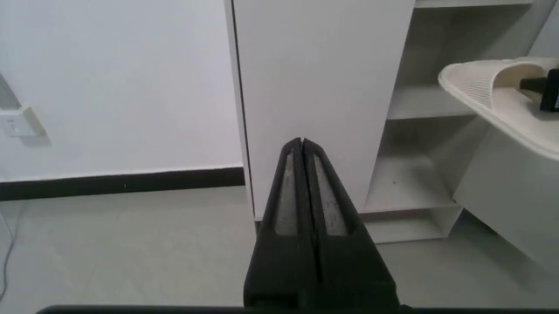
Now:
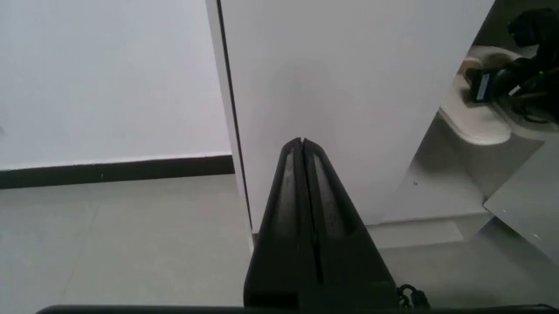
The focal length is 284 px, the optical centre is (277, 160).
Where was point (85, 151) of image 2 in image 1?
[114, 163]
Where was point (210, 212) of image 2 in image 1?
[219, 216]
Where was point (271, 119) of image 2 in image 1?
[272, 112]
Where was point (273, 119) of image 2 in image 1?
[274, 113]
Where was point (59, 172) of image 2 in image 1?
[90, 182]
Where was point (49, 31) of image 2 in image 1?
[104, 65]
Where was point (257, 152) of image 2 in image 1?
[262, 140]
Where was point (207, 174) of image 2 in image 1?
[217, 184]
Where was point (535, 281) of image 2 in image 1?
[506, 268]
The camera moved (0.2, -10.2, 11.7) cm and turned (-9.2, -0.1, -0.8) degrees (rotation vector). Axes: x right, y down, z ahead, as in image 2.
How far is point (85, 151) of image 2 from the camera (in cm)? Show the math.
In image 1: (114, 163)
Lens distortion: small
Without the rotation = (114, 163) rotated by (9.2, 0.1, 0.8) degrees = (113, 115)
Shift in y = 115 − 151 = -36 px
Pixels from centre = 115 − 160 = -45 px
Depth = (focal length × move down − pixels from centre × move ahead) / shift = (284 × (-10.2) − (-45) × 11.7) / (-36) = (-2896.8 − (-526.5)) / (-36) = -2370.3 / (-36) = 65.8 cm
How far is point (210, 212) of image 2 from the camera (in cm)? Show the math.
In image 1: (219, 216)
Lens distortion: small
Without the rotation = (219, 216) rotated by (9.2, 0.1, 0.8) degrees = (220, 169)
Shift in y = 169 − 212 = -43 px
Pixels from centre = 169 − 160 = 9 px
Depth = (focal length × move down − pixels from centre × move ahead) / shift = (284 × (-10.2) − 9 × 11.7) / (-43) = (-2896.8 − 105.3) / (-43) = -3002.1 / (-43) = 69.8 cm
